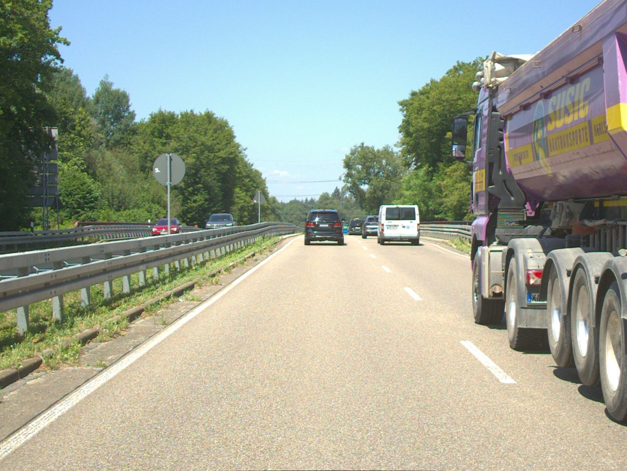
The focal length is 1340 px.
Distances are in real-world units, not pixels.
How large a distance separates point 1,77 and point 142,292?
1459 inches

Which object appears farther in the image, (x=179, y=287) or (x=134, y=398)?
(x=179, y=287)

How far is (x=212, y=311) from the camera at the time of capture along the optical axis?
20.9 metres

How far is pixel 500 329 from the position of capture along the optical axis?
684 inches

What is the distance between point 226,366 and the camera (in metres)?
13.5

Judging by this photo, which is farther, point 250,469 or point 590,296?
point 590,296

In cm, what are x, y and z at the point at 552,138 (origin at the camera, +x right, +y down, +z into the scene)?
(239, -97, 1343)

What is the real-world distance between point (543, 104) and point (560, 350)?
248 cm

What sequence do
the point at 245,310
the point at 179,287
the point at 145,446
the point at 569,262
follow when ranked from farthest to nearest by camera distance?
the point at 179,287 → the point at 245,310 → the point at 569,262 → the point at 145,446

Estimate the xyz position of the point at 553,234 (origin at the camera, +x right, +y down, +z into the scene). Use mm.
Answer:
(3021, -16, 16857)

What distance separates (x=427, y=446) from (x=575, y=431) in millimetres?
1338

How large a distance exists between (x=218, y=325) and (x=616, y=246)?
7383mm

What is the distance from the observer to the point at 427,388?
11810 millimetres

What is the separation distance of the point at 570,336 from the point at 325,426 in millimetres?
4549

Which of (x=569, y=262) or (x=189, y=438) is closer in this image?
(x=189, y=438)

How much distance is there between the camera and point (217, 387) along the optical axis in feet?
38.7

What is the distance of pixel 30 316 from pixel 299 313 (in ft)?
18.7

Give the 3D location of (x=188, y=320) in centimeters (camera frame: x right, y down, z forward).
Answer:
(-178, 120, 1907)

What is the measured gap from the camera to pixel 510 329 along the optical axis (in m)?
17.4

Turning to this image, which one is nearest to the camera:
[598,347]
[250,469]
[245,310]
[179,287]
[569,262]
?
[250,469]

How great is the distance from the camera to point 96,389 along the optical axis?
38.0ft

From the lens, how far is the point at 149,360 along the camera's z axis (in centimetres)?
1383

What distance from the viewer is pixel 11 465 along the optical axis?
8.12m
